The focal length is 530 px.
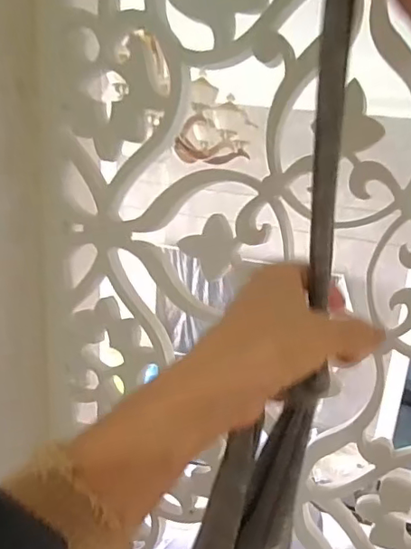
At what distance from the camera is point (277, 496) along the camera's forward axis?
30.1cm

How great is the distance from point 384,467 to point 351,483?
0.109ft

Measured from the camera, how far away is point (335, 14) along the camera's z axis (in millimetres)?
315

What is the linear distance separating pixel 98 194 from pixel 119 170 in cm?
3.1

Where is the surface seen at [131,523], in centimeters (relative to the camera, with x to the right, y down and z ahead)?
(-3.1, 10.4, 20.8)

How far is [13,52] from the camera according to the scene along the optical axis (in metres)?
0.506

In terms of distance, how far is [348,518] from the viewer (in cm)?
43.1

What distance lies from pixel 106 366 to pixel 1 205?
161mm

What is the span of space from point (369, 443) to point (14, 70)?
42.5cm

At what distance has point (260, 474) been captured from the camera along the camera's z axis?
0.317 metres

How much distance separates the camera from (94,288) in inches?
20.65

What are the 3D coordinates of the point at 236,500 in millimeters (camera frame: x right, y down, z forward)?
(18, 132, 288)

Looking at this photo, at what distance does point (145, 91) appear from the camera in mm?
488

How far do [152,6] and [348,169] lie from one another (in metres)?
0.200

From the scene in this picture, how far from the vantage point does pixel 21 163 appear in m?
0.516

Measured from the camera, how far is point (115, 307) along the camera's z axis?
1.689ft

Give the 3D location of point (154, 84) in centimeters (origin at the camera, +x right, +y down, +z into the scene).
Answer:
(-3.6, -14.2, 48.4)
